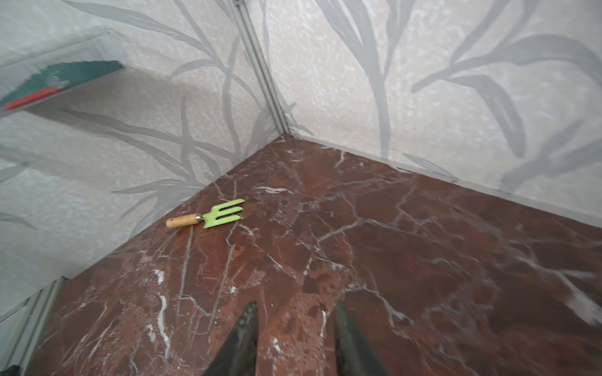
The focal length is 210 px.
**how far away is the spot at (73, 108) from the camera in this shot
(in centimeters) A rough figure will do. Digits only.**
46

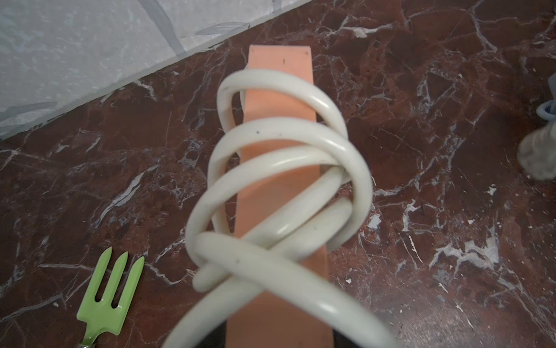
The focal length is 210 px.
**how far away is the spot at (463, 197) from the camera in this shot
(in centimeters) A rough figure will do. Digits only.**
27

